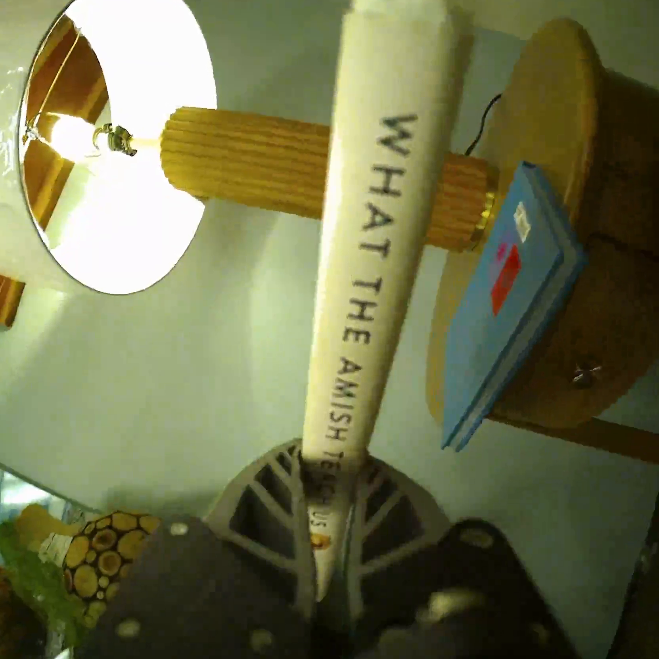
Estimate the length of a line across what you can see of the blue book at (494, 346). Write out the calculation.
Physical size ≈ 20.8 cm
Edge pixels: (453, 445), (558, 198)
Size in the image = √((558 − 453)² + (445 − 198)²) = 268 px
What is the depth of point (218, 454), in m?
0.800
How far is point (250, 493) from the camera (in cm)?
9.4
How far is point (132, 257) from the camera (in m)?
0.666
